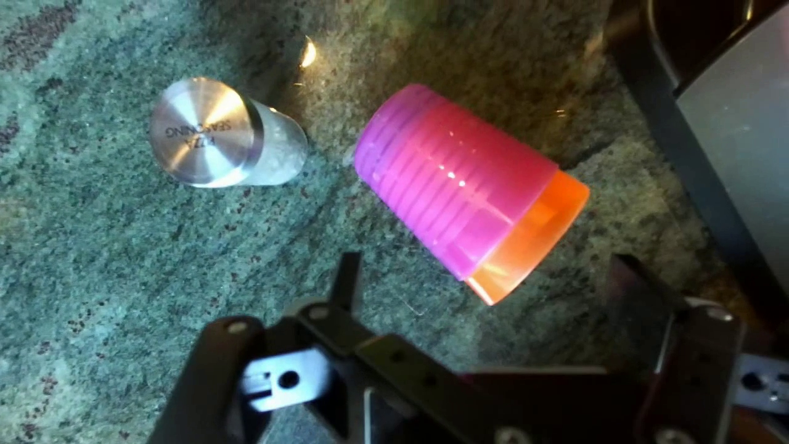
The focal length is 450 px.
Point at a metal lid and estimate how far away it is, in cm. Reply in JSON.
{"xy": [206, 127], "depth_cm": 18.3}
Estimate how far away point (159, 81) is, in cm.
27.5
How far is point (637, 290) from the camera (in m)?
0.140
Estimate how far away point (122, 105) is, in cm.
27.8
